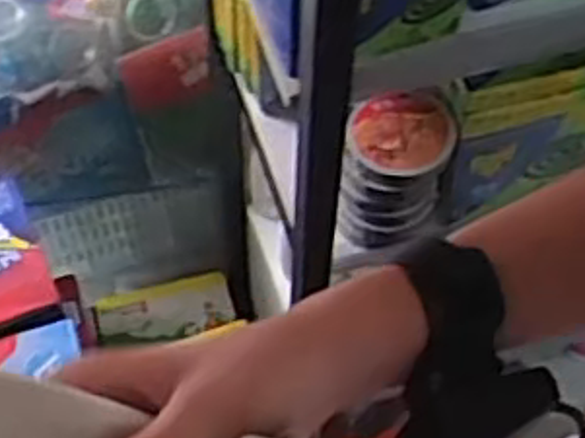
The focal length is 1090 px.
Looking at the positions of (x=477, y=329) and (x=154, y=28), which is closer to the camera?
(x=477, y=329)

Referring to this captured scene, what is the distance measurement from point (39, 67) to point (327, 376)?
3.356 feet

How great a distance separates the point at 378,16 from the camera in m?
0.774

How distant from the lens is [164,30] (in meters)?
1.282

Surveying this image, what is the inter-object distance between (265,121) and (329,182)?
0.257 meters

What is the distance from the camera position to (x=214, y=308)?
1620 millimetres

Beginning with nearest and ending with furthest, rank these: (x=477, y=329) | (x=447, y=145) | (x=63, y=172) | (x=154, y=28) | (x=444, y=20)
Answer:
(x=477, y=329) < (x=444, y=20) < (x=447, y=145) < (x=154, y=28) < (x=63, y=172)

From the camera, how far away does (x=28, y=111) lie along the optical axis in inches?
53.14

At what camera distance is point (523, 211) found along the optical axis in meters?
0.478

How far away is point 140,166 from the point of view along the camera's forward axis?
1.498m

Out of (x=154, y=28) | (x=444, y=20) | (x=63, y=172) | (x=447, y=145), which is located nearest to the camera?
(x=444, y=20)

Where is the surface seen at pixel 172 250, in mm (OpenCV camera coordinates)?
(-197, 51, 1770)

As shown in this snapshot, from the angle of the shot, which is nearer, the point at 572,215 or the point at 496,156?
the point at 572,215

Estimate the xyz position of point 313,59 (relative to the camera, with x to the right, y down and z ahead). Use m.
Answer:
(0.014, -0.112, 0.777)

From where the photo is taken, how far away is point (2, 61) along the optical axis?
1.275 meters

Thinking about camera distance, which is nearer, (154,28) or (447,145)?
(447,145)

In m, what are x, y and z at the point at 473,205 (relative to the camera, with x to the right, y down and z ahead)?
(0.165, -0.012, 1.026)

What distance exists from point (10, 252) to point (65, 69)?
0.233 metres

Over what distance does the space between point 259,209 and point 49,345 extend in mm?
326

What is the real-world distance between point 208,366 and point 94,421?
49mm

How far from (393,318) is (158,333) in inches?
47.27

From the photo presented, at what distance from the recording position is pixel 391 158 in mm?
913

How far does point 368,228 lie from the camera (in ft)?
3.230
